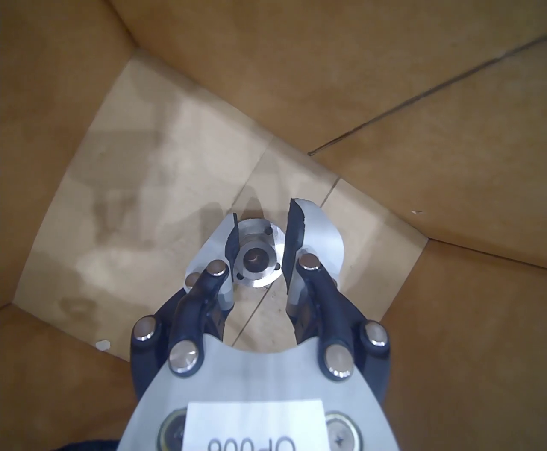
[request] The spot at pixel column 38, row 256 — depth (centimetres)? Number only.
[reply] 14.8
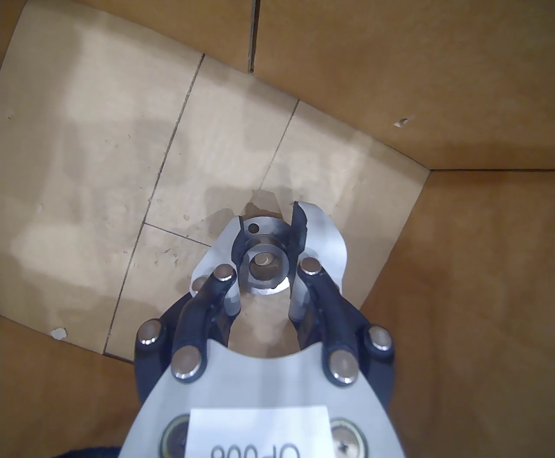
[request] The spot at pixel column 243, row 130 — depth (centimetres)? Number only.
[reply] 13.0
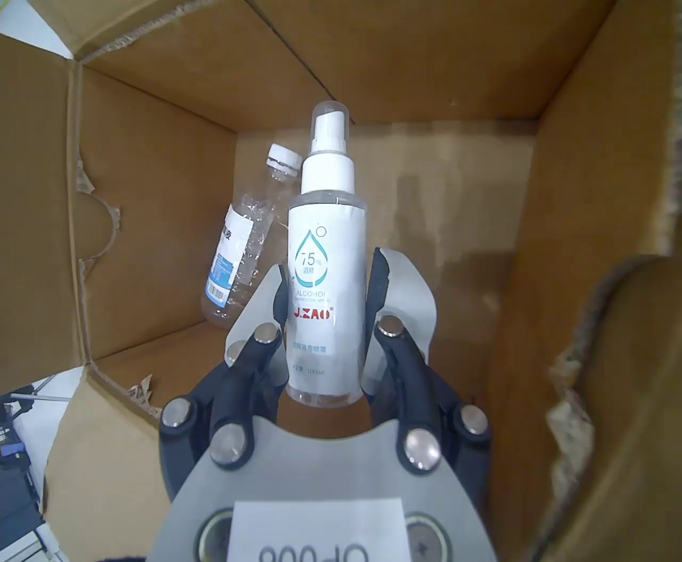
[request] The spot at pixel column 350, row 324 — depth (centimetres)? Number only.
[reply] 10.6
